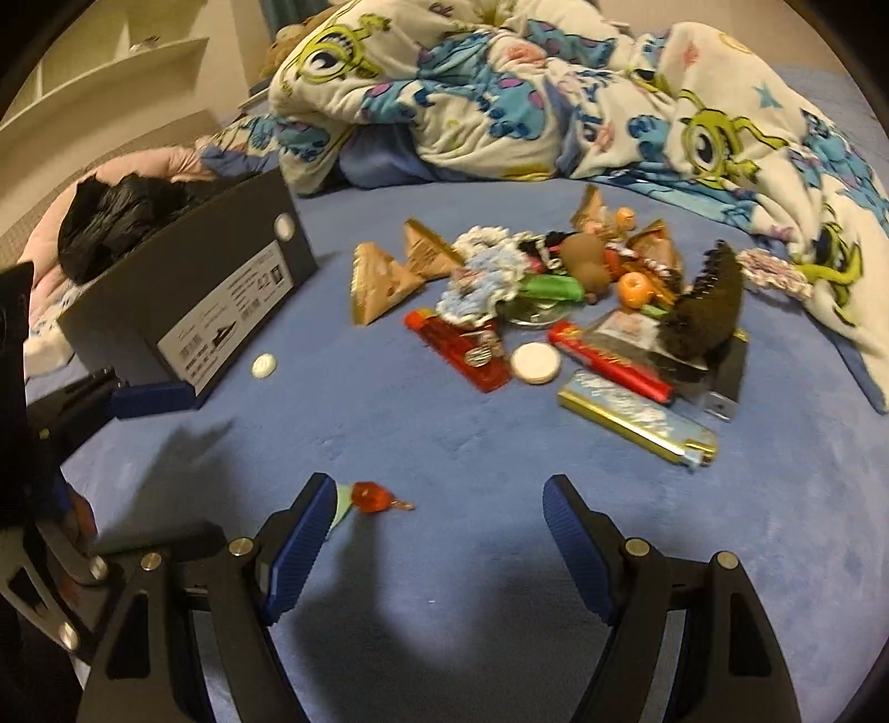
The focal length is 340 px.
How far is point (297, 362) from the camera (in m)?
0.218
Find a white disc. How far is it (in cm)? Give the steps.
Position in the image: (535, 362)
Endpoints: (510, 363), (560, 363)
Span in the image = 560 − 510 = 50 px
True span ≈ 2.6 cm
Distance = focal length × true span / span in the image = 340 × 2.6 / 50 = 17.7 cm
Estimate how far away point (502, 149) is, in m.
0.425
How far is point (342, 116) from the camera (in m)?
0.434
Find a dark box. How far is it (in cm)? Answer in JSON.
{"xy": [183, 302], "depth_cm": 18.4}
